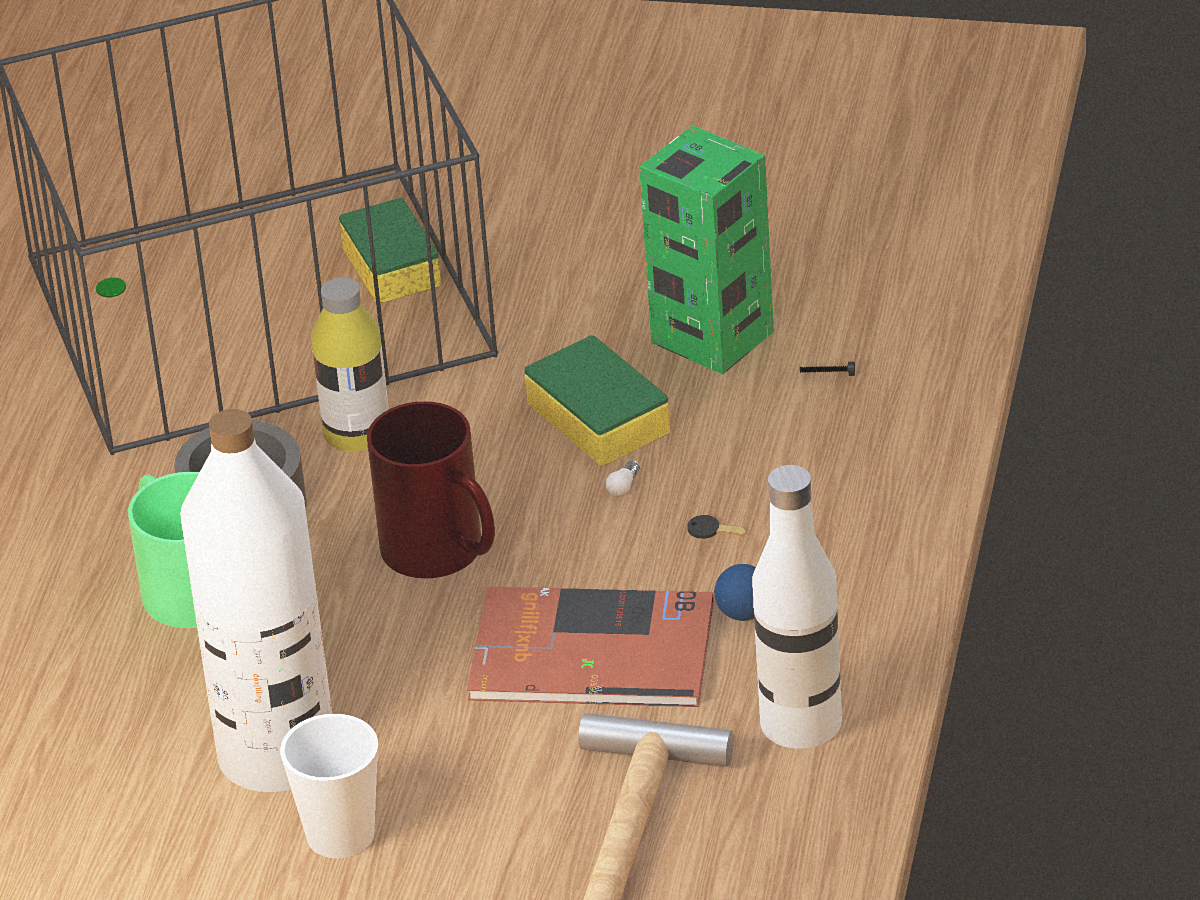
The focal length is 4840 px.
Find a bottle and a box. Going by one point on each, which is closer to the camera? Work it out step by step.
Bottle: at (253, 604), depth ≈ 341.4 cm
Box: at (707, 248), depth ≈ 380.1 cm
Compare the depths: 341.4 < 380.1
Closer: bottle
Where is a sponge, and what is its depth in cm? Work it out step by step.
Pixel: (597, 400)
Edge pixels: (566, 436), (627, 364)
Size in the image = sqrt((627 - 566)^2 + (436 - 364)^2) = 94 px
True size ≈ 7.7 cm
Distance = focal length * true size / size in the image = 4840 * 7.7 / 94 = 396.5 cm
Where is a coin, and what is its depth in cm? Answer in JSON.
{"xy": [110, 287], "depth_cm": 401.3}
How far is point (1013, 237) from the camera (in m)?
3.993
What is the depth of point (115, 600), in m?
3.706
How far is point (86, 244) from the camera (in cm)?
406.0
